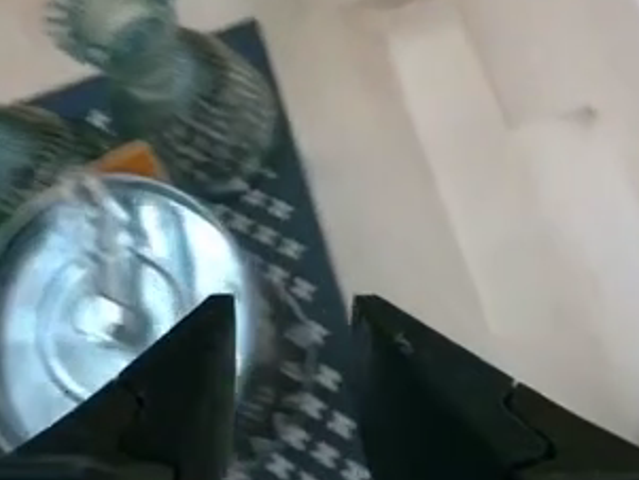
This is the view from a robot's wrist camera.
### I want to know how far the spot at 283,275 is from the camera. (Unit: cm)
I'd estimate 25.0 centimetres.

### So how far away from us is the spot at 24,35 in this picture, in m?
Around 0.464 metres.

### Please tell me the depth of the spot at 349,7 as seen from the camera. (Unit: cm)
44.0 centimetres from the camera.

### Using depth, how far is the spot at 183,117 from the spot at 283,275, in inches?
Roughly 2.7 inches in a straight line.

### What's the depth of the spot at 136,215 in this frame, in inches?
About 6.7 inches from the camera.

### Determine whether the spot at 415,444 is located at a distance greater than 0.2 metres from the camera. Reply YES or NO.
NO

